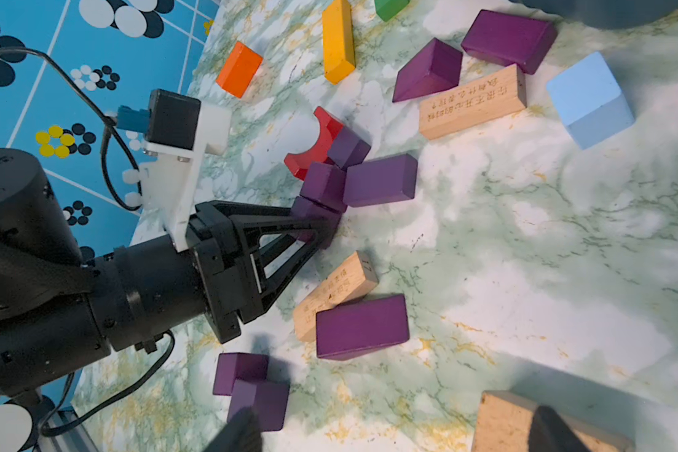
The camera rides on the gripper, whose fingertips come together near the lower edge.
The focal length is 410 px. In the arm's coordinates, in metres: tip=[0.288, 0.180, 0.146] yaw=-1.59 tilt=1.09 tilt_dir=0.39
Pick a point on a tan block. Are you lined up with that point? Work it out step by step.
Tan block: pixel (498, 435)
Where the gripper would land if lowered vertically: (563, 430)
Offset right in the picture: about -0.020 m
Offset up in the picture: about -0.002 m
Picture right, in the arm's axes = (cos(yaw), sin(yaw)) = (cos(-1.59), sin(-1.59)) = (-0.019, -1.000)
Picture up, in the arm's axes = (-sin(yaw), cos(yaw)) = (1.000, -0.019)
Move = offset right * picture right + offset up * picture up = -0.020 * (-0.019, -1.000) + (-0.002) * (1.000, -0.019) = (-0.002, 0.020) m
Goal = tip + move = (0.288, 0.180) + (-0.002, 0.020) = (0.286, 0.200) m
Length of the move = sqrt((-0.002)^2 + 0.020^2) = 0.02010 m
Lined up (within 0.02 m)? 0.02010 >= 0.02, so no
